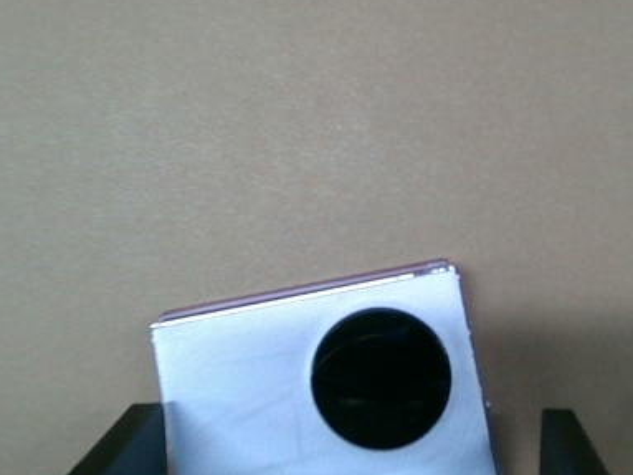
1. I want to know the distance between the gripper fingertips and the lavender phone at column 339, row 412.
24 millimeters
